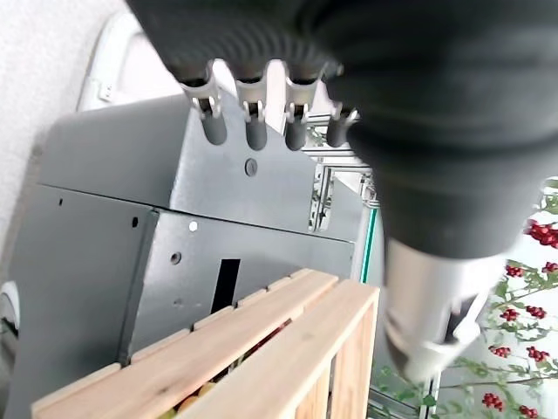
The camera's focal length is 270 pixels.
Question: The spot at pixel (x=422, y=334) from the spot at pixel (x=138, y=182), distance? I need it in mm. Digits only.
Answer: 311

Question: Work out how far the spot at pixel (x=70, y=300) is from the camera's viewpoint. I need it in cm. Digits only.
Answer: 32.4

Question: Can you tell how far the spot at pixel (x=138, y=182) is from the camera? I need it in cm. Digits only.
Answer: 30.1

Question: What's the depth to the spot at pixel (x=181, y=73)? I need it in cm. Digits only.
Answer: 10.2

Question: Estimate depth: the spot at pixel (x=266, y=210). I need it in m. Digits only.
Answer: 0.388

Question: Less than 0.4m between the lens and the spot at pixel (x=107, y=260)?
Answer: Yes.

